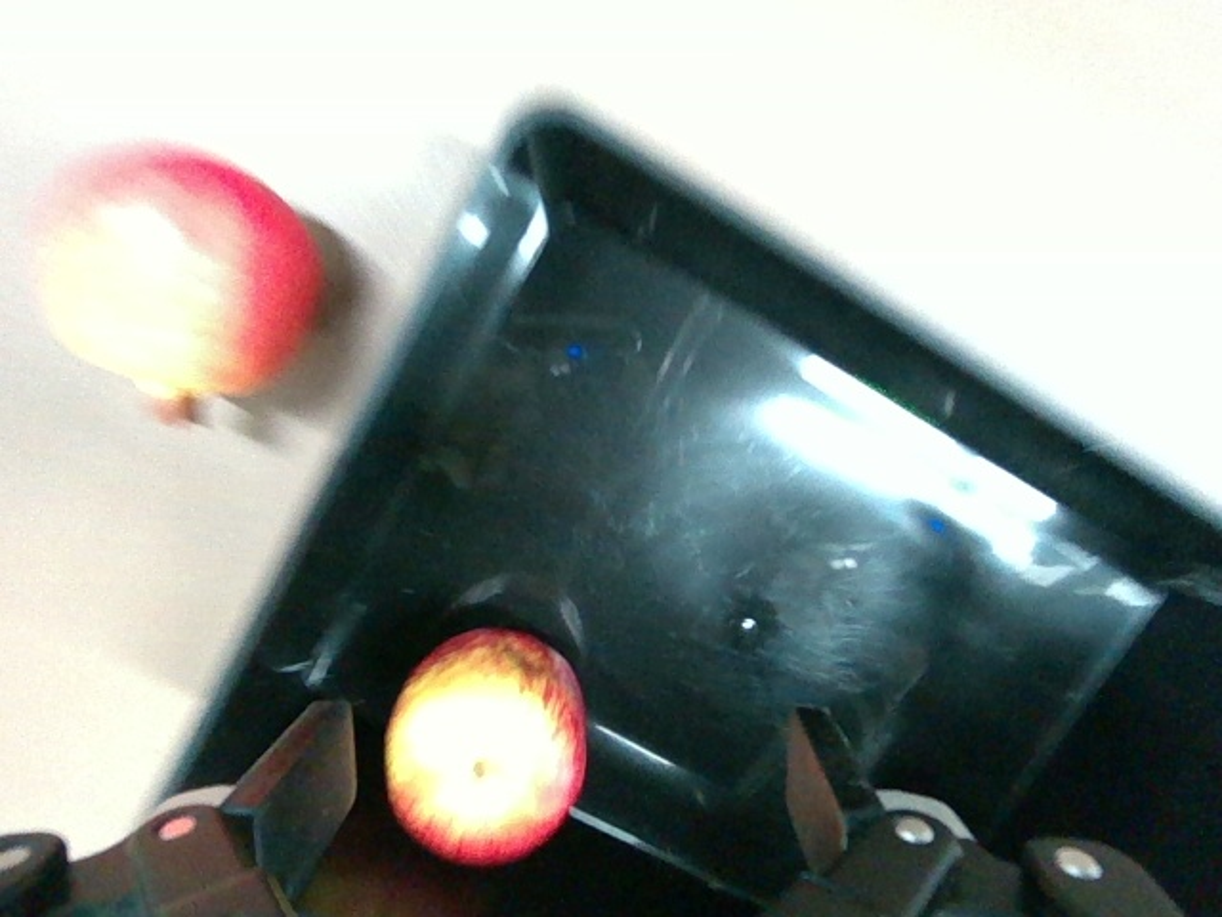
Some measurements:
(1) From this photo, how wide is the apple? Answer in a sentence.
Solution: That'd be about 6.7 centimetres.
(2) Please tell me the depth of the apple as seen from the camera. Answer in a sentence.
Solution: Its depth is about 23.8 centimetres.
